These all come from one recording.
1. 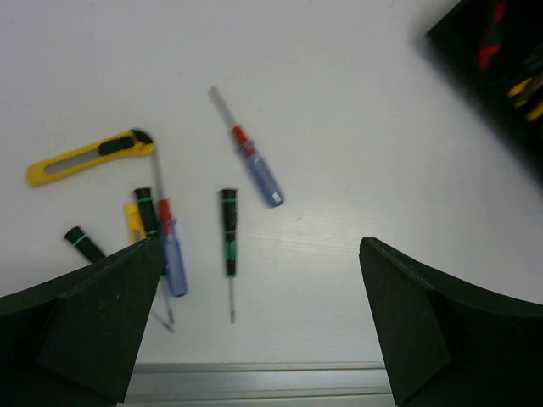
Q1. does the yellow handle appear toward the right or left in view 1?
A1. Left

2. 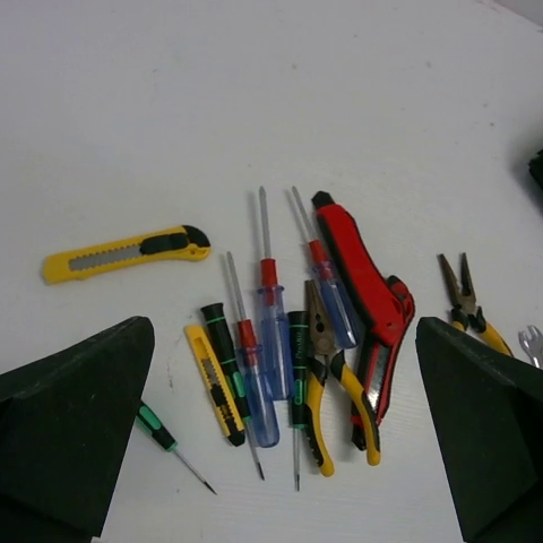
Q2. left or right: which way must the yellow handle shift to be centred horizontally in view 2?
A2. Right

